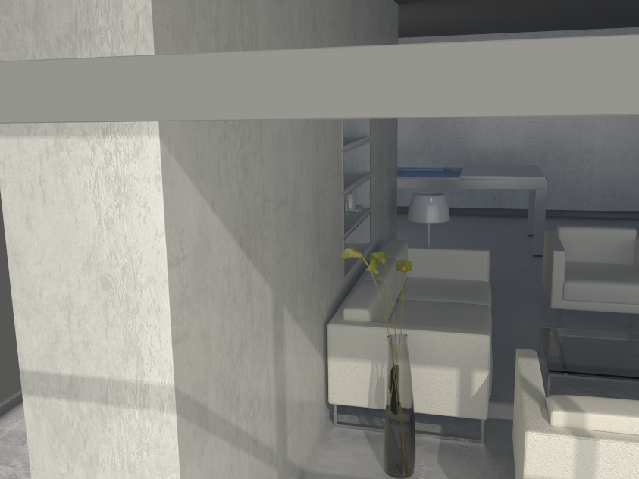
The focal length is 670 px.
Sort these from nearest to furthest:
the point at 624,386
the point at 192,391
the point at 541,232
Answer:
1. the point at 192,391
2. the point at 624,386
3. the point at 541,232

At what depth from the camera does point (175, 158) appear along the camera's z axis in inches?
68.6

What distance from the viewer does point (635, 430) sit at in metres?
2.31

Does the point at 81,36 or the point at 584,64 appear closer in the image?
the point at 584,64

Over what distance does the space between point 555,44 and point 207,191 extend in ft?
5.23

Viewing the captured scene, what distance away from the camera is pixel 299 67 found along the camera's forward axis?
47 cm

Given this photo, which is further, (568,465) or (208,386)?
(568,465)

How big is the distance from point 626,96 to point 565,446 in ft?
7.01

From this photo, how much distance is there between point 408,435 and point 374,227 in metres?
2.14

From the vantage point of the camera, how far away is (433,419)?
3.68m

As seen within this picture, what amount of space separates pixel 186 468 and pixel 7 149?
100 cm

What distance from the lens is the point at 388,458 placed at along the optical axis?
10.2 feet

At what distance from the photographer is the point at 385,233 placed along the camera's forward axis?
5563mm

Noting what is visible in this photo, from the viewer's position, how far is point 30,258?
1.82 m

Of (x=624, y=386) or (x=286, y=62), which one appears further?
(x=624, y=386)

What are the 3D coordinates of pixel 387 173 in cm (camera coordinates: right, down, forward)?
(56, -54, 557)

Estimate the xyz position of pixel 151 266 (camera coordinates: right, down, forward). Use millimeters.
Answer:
(-436, 70, 1731)

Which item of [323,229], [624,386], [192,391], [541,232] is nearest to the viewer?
[192,391]

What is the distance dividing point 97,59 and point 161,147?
1.18m

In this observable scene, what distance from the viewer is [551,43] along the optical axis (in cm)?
43

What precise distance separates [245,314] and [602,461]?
1.29m

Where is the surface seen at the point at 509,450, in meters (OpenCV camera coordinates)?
(0.93, 1.04, 3.36)

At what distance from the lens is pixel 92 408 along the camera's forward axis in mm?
1869
